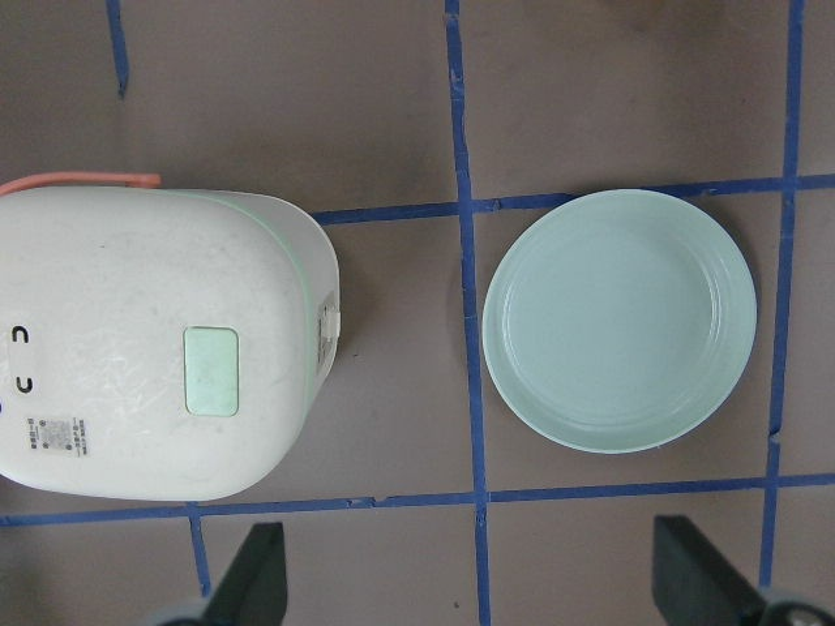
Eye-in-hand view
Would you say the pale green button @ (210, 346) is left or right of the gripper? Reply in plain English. Compared with the jaws, the pale green button @ (210, 346) is off to the left.
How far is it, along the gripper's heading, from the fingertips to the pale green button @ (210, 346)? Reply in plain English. Looking down the gripper's axis, the fingertips are behind the pale green button @ (210, 346) by 14 centimeters.
